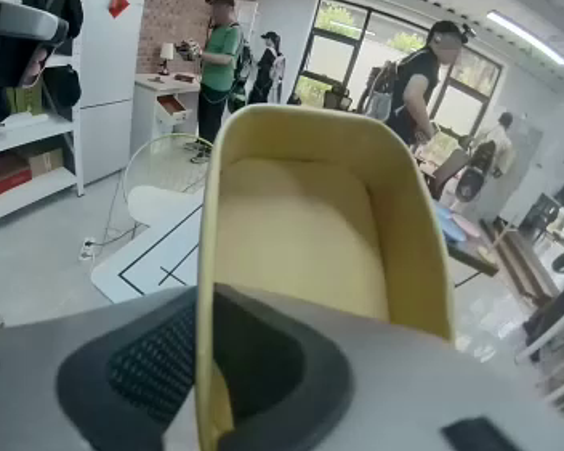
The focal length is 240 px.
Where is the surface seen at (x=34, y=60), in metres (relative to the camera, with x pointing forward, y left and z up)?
(0.118, 0.240, 0.156)

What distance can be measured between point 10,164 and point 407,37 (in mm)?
5605

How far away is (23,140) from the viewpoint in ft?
2.50

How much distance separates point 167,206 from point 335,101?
4.03 m

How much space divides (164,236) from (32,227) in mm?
1364

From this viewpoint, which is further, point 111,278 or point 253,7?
point 253,7

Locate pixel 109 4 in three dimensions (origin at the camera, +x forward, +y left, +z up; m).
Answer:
(0.804, 0.972, 1.321)

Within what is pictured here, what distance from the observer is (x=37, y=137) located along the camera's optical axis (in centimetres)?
84.7

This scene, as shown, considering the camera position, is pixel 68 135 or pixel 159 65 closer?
pixel 68 135

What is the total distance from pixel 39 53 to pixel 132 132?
2.39 metres

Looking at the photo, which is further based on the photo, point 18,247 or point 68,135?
point 68,135

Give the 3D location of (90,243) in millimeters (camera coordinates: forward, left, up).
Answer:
(1231, 1173, -173)

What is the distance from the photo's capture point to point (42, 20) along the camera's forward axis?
3.26 inches

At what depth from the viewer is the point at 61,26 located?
0.333 feet

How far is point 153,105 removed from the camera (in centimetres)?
181.4

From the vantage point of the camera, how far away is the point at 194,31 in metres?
2.38

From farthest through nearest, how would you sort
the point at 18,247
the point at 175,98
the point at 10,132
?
the point at 175,98 → the point at 18,247 → the point at 10,132

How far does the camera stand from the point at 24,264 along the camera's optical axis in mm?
902

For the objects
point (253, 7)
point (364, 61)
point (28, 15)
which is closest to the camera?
point (28, 15)

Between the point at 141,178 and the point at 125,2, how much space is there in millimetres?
1442

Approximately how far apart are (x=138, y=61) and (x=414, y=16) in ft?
14.50

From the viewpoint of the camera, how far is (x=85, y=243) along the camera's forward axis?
1208 mm

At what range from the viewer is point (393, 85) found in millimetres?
1265
